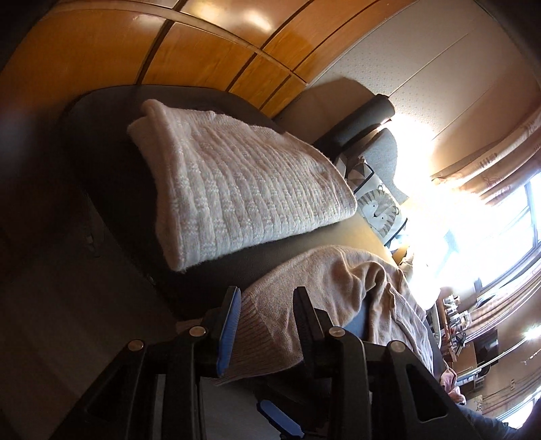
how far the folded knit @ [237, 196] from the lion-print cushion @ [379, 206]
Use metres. Close to 0.959 metres.
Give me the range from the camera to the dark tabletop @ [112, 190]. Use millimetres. That's 171 millimetres.
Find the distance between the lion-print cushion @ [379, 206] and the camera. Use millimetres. Close to 946 millimetres.
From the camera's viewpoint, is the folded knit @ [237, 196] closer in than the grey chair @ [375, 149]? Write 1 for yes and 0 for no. 1
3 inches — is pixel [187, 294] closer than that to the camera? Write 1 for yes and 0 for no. 0
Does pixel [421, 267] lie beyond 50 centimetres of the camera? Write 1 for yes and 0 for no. 1
